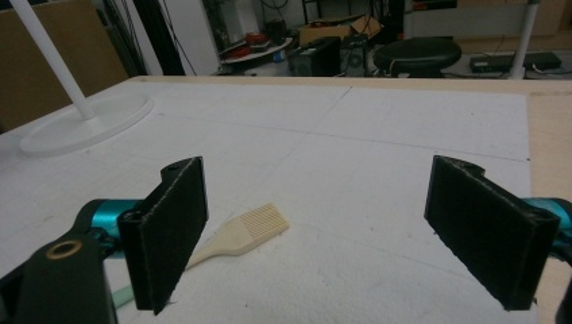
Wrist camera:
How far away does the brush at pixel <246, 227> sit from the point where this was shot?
22.0 cm
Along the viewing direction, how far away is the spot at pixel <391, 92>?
37.6 cm
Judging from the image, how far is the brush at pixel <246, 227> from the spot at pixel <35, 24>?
45.7 cm
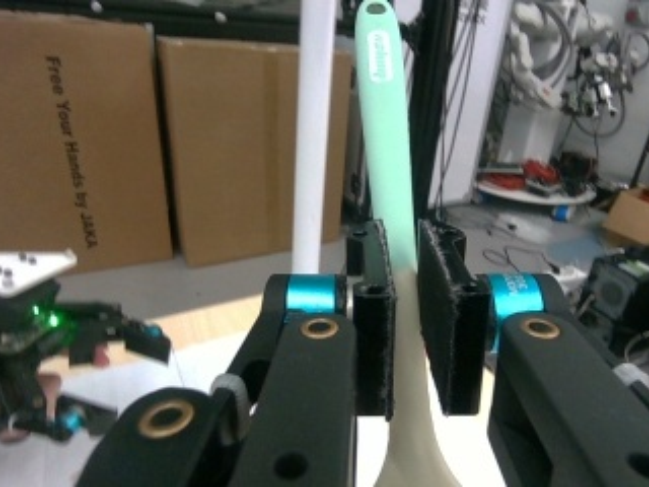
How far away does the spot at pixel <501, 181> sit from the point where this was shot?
280.4 cm
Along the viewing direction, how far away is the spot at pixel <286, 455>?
4.3 cm
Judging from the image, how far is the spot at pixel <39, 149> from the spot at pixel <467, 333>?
191.1 cm
